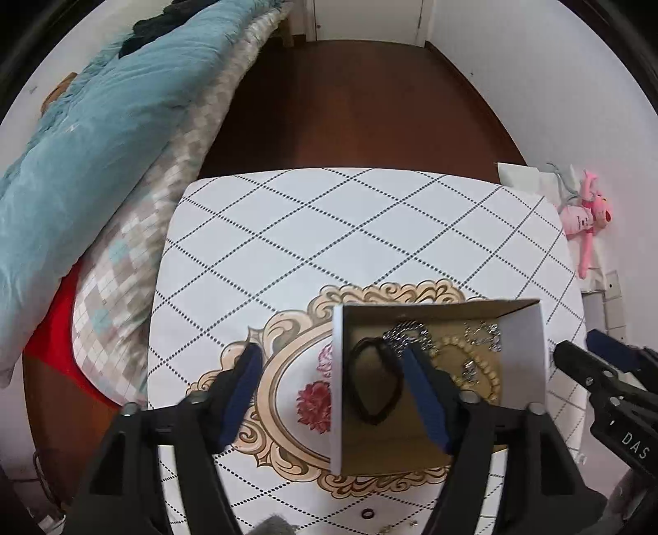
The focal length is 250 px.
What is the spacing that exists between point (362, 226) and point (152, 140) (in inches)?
12.44

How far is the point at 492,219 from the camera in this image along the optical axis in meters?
0.260

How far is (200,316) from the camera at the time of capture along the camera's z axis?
23.1cm

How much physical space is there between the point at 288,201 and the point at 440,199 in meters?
0.176

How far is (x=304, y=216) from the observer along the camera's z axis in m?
0.263

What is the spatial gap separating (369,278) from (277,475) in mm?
214

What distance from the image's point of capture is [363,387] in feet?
0.681

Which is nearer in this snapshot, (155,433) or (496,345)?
(155,433)

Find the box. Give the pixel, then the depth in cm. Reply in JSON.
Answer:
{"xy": [425, 449], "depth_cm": 16.0}

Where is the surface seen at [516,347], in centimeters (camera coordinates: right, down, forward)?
(17.7, 6.5, 18.6)

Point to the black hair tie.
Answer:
[372,380]

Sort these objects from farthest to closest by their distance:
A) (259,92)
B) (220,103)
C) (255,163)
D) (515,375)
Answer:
(259,92) > (255,163) > (220,103) > (515,375)

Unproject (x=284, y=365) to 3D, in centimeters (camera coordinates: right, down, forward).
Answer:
(-4.1, 7.7, 21.7)

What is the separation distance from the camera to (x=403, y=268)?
243mm

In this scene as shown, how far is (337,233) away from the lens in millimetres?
256

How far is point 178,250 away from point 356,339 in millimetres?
221

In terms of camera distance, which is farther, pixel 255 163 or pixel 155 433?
pixel 255 163

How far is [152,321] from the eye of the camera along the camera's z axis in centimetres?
22.9

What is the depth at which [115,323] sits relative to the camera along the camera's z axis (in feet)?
0.722
